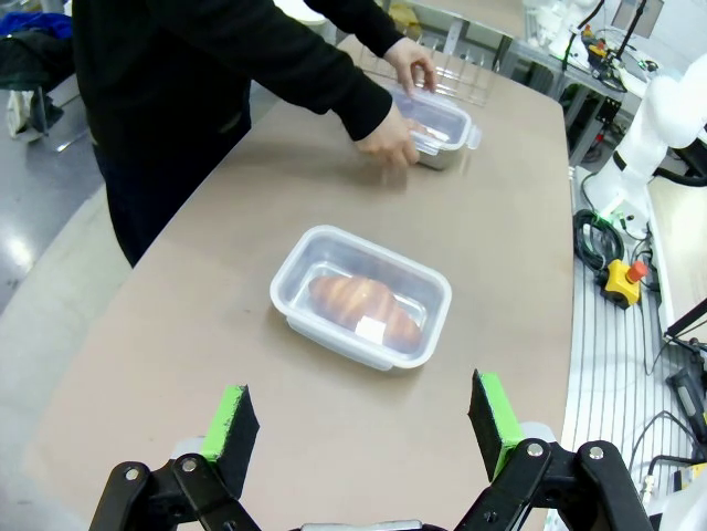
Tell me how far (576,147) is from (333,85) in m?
1.93

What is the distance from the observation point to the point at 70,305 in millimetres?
1338

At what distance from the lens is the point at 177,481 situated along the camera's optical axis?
0.09 metres

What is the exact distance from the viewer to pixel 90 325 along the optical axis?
1314mm

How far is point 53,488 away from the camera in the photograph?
1.015 feet

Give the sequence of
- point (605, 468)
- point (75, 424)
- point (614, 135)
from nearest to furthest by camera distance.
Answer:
1. point (605, 468)
2. point (75, 424)
3. point (614, 135)

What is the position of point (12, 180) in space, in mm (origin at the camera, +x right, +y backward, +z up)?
(-1914, -1620, 508)

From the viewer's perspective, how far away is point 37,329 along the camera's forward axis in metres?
1.26

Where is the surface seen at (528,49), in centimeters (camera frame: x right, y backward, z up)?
(72.7, -138.0, 92.4)

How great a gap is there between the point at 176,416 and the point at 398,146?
0.47m

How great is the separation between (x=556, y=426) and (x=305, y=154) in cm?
55.7

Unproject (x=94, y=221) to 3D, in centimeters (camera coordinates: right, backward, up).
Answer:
(-119.0, -156.5, 22.8)

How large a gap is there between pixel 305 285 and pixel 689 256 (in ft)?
3.18

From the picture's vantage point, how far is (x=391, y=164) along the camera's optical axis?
0.61m

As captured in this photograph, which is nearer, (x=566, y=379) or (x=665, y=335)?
(x=566, y=379)

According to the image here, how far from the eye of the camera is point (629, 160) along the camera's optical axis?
0.76 m

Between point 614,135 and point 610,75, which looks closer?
point 610,75

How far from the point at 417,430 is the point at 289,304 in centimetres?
20.3

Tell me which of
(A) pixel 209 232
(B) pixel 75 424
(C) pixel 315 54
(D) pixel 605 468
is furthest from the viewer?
(A) pixel 209 232

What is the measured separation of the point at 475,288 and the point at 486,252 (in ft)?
0.24

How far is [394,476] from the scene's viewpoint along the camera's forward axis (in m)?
0.39

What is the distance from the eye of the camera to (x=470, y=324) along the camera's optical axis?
511 millimetres

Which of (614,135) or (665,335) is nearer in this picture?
(665,335)
